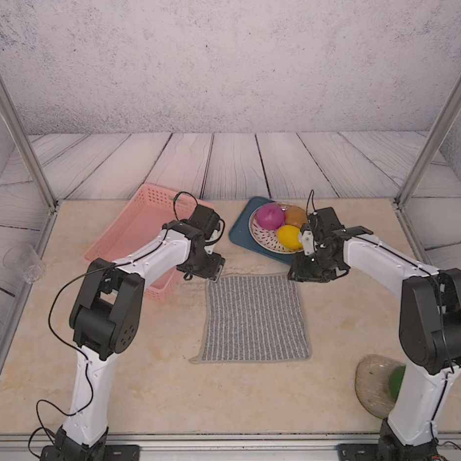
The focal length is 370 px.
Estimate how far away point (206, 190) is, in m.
1.247
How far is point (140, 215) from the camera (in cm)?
119.8
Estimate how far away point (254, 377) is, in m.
0.867
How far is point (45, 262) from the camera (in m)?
1.082
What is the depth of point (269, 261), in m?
1.070
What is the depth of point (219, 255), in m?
0.911
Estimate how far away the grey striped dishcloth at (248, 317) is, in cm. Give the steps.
Physical size ~ 23.8 cm
Edges: (247, 273), (250, 361)
Size in the image = sqrt((250 - 247)**2 + (361 - 273)**2) = 88 px
Depth = focal length * physical size / size in the image = 370 * 23.8 / 88 = 100.1 cm
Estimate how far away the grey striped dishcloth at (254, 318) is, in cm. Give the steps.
Physical size ~ 26.1 cm
Edges: (204, 320), (305, 316)
Size in the image = sqrt((305 - 204)**2 + (320 - 316)**2) = 101 px
Depth = focal length * physical size / size in the image = 370 * 26.1 / 101 = 95.6 cm
